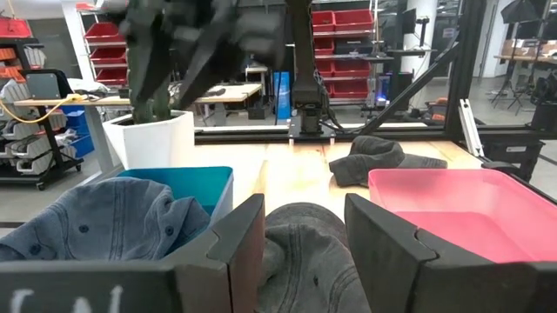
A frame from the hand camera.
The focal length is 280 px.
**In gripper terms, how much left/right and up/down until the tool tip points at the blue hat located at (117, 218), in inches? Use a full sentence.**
Move the gripper 7.8 inches to the left and 4.6 inches down.

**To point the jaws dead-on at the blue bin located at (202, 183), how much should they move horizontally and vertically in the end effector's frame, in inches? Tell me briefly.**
Go 5.5 inches to the left and 5.4 inches down.

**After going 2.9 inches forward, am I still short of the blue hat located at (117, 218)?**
Yes.

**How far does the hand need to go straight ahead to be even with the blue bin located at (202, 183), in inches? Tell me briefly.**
12.7 inches.

